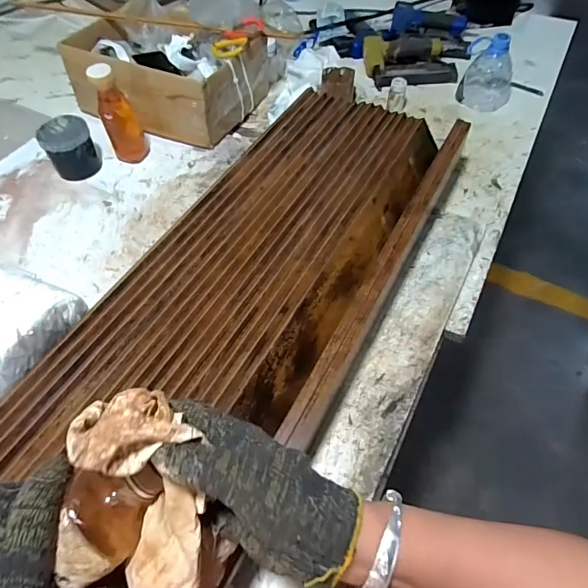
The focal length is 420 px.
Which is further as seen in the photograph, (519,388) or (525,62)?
(519,388)

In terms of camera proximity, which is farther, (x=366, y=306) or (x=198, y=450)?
(x=366, y=306)

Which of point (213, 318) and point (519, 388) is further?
point (519, 388)

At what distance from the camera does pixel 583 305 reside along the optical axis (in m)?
1.557

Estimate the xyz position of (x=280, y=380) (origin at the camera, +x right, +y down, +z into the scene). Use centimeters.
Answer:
(-1.5, 9.9, 48.1)

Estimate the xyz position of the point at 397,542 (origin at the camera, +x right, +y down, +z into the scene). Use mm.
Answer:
(61, 146, 247)

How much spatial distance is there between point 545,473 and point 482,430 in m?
0.191

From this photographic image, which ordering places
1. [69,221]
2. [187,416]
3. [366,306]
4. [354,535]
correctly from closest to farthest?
[354,535] → [187,416] → [366,306] → [69,221]

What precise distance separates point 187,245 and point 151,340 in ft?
0.475

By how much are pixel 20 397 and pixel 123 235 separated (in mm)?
302

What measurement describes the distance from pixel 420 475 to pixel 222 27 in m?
1.219

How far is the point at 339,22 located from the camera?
1051 mm

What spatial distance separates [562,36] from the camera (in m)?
1.043

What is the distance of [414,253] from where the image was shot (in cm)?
64.2

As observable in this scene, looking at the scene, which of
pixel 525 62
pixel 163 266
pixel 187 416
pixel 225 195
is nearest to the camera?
pixel 187 416

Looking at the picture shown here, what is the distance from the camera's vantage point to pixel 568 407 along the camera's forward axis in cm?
132.0

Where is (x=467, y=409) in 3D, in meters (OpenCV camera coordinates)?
(0.544, 0.361, 1.315)

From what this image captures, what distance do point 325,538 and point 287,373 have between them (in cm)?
25.7

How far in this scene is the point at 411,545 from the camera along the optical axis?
25.4 cm

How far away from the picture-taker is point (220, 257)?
21.61 inches

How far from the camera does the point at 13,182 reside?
2.424 ft

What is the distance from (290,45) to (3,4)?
2.454ft

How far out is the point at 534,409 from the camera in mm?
1294
